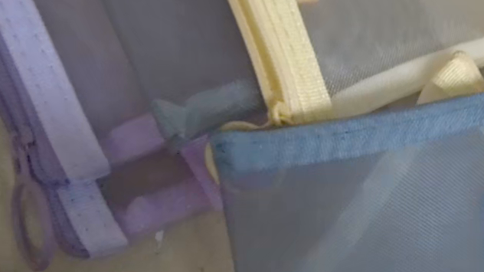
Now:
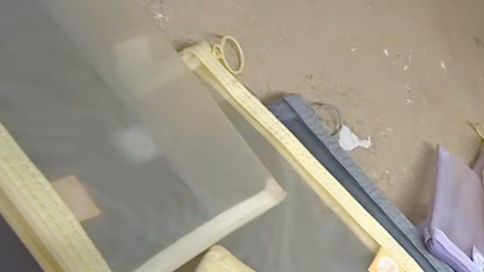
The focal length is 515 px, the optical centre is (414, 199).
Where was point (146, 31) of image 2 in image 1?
out of view
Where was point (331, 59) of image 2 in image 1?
out of view
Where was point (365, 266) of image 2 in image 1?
out of view
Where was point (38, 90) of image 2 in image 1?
out of view
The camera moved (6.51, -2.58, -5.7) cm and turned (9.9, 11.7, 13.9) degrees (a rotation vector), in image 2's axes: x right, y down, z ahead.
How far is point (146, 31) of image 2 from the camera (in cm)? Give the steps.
Same point in image 1: out of view, so can't triangulate
Depth by eye ≈ 30.0 cm
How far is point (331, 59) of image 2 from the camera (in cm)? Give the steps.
Same point in image 1: out of view, so can't triangulate
Depth by eye ≈ 40.7 cm
